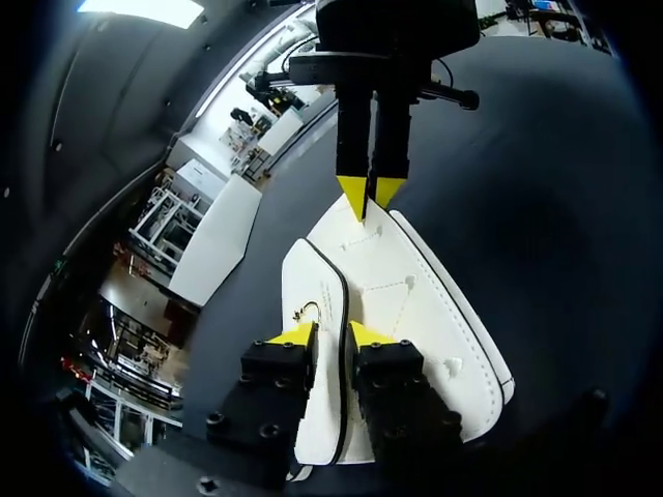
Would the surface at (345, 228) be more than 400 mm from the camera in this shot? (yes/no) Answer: no
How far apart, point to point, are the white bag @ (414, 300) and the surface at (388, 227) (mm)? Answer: 55 mm
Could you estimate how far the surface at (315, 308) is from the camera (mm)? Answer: 158 mm
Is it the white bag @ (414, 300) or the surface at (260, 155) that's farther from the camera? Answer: the surface at (260, 155)
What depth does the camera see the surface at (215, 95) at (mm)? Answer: 4084 mm
